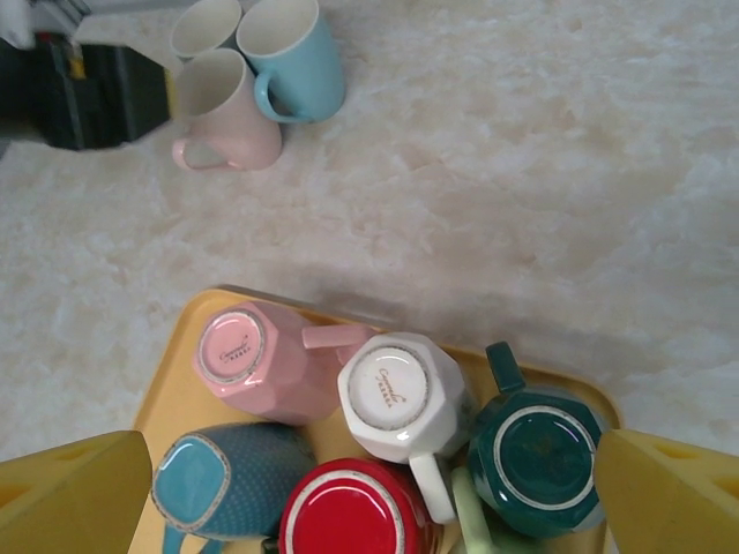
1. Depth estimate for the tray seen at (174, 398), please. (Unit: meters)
approximately 0.41 meters
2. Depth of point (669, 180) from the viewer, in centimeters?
approximately 36 centimeters
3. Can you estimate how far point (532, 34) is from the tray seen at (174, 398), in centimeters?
approximately 50 centimeters
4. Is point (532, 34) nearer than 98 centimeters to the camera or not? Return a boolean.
true
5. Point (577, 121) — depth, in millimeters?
approximately 406 millimeters
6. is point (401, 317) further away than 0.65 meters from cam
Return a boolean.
false
